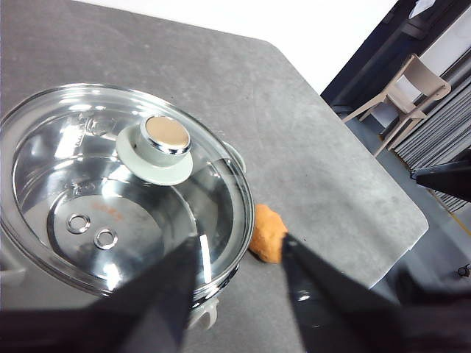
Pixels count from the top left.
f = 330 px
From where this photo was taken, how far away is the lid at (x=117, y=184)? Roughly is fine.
Approx. 40 cm

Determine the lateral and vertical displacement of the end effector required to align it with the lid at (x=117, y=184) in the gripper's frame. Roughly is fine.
15 cm to the left; 8 cm down

